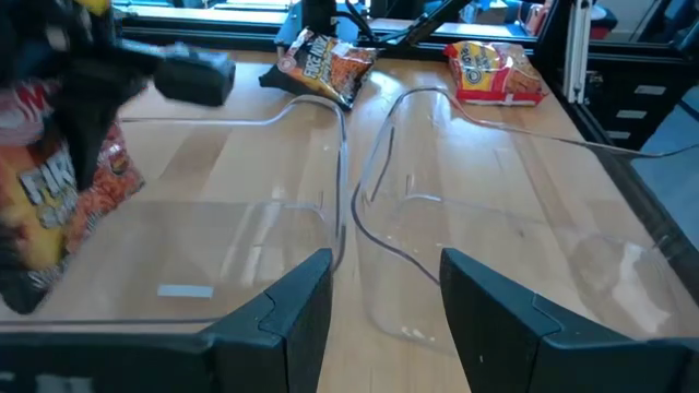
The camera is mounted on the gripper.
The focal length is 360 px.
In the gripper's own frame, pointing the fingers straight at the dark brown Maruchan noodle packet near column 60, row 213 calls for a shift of 18.0 centimetres to the left and 2.1 centimetres down.
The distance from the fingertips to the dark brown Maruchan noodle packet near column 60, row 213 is 20.2 centimetres.
